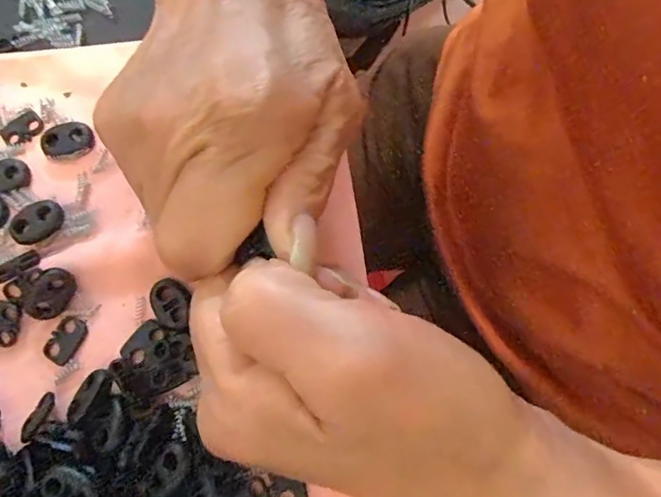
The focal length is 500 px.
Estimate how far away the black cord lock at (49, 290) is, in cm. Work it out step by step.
Opposite edges: (64, 269), (35, 318)
True size: about 2.3 cm
Apparent size = sqrt((64 - 35)^2 + (318 - 269)^2) = 57 px
Depth = focal length * true size / apparent size = 500 * 2.3 / 57 = 20.2 cm
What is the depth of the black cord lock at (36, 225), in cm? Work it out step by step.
Opposite edges: (12, 238), (61, 206)
True size: about 2.4 cm
Apparent size = sqrt((61 - 12)^2 + (238 - 206)^2) = 59 px
Depth = focal length * true size / apparent size = 500 * 2.4 / 59 = 20.3 cm
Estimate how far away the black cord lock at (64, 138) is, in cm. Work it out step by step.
Opposite edges: (40, 147), (94, 136)
True size: about 2.4 cm
Apparent size = sqrt((94 - 40)^2 + (147 - 136)^2) = 55 px
Depth = focal length * true size / apparent size = 500 * 2.4 / 55 = 21.8 cm
